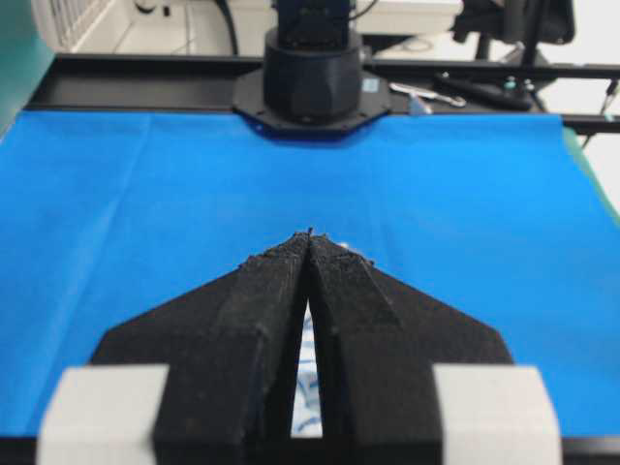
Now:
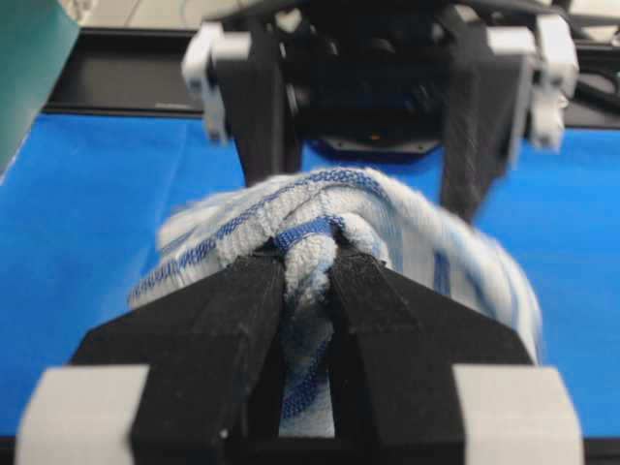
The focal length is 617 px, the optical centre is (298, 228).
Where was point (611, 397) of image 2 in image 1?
[492, 279]
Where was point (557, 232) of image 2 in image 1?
[452, 180]
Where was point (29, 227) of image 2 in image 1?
[15, 188]
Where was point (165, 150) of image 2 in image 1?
[131, 135]
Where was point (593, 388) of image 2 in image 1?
[478, 274]
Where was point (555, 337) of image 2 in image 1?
[449, 244]
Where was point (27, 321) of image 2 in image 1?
[16, 248]
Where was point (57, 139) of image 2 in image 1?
[37, 129]
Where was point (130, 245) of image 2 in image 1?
[102, 197]
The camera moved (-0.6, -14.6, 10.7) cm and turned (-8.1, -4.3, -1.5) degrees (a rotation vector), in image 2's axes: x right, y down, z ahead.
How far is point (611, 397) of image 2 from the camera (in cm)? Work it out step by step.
Match in image 1: (492, 279)
Lens distortion: small
Corrected for the turn = (492, 279) rotated by (8.1, 4.3, 1.5) degrees = (543, 198)
Disparity in y = 198 - 397 = -199 px
Pixels from centre = 198 - 228 = -30 px
Depth = (focal length · move down - pixels from centre · move ahead) / disparity = (617 · (-14.6) - (-30) · 10.7) / (-199) = (-9008.2 - (-321)) / (-199) = -8687.2 / (-199) = 43.7 cm
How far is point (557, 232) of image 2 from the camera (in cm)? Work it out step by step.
Match in image 1: (452, 180)
Lens distortion: small
Corrected for the turn = (452, 180) rotated by (8.1, 4.3, 1.5) degrees = (509, 93)
Disparity in y = 93 - 232 = -139 px
Pixels from centre = 93 - 228 = -135 px
Depth = (focal length · move down - pixels from centre · move ahead) / disparity = (617 · (-14.6) - (-135) · 10.7) / (-139) = (-9008.2 - (-1444.5)) / (-139) = -7563.7 / (-139) = 54.4 cm
